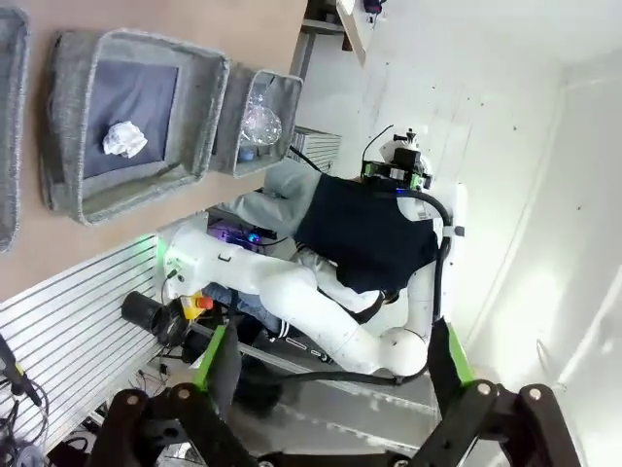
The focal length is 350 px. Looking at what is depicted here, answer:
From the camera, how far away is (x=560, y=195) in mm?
2597

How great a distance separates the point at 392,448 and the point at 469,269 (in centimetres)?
203.9

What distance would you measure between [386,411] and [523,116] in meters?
3.387

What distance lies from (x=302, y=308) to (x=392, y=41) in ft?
10.272

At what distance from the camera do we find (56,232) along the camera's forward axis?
0.371m

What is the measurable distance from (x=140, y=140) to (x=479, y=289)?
386.7 centimetres

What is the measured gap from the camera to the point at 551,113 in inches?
112.17

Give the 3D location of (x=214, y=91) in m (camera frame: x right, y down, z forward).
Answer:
(-0.163, -0.237, 0.521)

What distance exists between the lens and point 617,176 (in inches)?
68.35

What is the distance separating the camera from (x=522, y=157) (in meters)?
3.084

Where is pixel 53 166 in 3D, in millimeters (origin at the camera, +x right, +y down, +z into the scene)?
(-292, -80, 311)

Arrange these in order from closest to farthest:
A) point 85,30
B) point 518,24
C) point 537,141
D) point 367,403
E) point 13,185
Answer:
point 13,185, point 85,30, point 518,24, point 537,141, point 367,403

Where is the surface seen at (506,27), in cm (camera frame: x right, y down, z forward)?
(188.2, -207.3, 266.0)

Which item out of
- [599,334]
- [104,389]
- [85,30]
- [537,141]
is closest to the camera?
[85,30]

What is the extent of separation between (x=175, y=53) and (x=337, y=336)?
68.1 cm

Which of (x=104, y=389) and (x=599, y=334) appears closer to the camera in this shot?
(x=104, y=389)

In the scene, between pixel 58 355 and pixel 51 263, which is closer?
pixel 51 263

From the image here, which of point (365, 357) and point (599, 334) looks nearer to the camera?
point (365, 357)

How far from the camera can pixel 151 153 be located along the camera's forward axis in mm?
509

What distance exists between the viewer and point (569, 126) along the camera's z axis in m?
2.596

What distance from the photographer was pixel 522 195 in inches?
125.79

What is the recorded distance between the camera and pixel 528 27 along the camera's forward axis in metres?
2.446

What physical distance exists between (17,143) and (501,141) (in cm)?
367.7
